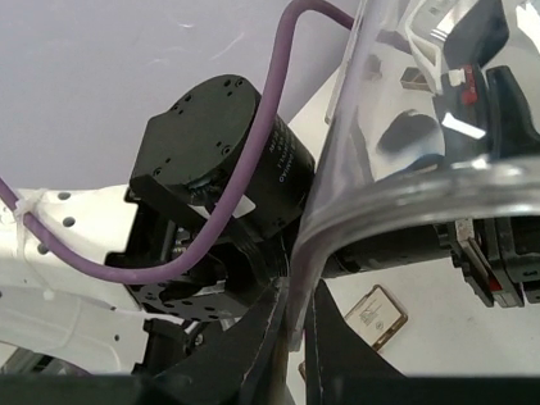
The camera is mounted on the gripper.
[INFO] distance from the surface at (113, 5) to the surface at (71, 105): 144 mm.
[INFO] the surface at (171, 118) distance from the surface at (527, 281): 169 mm.
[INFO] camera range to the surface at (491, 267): 189 mm.
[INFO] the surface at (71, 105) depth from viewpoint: 707 mm.
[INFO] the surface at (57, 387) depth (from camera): 34 mm.
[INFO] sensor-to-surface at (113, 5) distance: 659 mm.
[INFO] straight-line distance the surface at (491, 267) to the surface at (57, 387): 185 mm.
